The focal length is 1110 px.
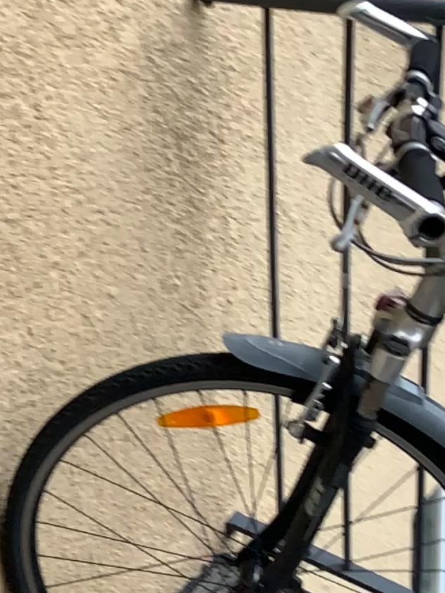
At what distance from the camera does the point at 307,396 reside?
4.61 ft

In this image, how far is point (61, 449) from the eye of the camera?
4.76 ft

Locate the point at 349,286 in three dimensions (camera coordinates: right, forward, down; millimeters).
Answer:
(224, 2003, -18)

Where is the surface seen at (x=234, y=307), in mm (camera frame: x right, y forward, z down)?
(19, 1868, 18)

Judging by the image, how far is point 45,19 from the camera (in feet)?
4.55

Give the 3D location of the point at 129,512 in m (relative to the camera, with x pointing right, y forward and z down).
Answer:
(-0.15, 1.80, 0.35)

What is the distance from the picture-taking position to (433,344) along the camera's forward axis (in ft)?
6.00

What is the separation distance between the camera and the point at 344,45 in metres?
1.79

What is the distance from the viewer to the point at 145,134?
1.60 meters

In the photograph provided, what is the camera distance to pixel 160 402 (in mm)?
1706

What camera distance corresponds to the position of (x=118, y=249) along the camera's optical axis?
1.62m

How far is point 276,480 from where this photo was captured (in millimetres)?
2107
